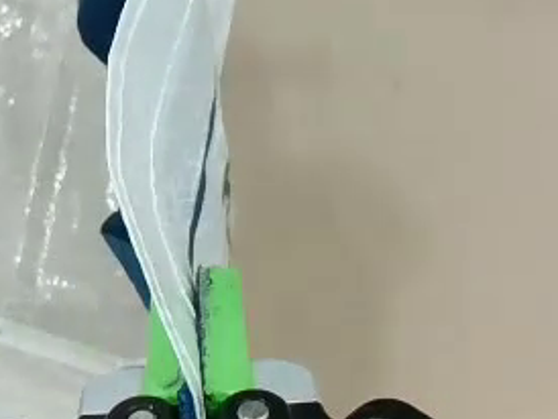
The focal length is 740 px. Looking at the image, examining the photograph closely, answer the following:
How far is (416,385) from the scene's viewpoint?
0.400 meters

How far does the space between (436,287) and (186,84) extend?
0.304 metres

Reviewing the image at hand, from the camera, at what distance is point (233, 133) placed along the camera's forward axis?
40.3 cm

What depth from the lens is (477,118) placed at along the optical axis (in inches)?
15.86

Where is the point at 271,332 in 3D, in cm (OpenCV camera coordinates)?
(-0.3, 6.7, 40.1)

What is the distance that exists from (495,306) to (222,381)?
317 millimetres

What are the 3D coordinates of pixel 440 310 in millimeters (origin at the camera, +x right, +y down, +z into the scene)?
(90, 56, 401)

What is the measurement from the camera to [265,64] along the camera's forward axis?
15.91 inches

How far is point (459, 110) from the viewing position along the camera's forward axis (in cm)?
40.3

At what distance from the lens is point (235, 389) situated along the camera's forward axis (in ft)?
0.365

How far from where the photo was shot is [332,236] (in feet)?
1.320

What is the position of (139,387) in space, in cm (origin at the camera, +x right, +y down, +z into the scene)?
(-2.1, 2.8, 11.2)

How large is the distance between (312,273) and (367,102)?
98 millimetres

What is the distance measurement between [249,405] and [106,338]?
0.849ft

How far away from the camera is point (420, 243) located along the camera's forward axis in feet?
1.319

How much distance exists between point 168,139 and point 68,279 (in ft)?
0.806

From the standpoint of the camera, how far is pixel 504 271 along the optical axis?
40.1 cm

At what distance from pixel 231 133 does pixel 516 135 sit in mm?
161
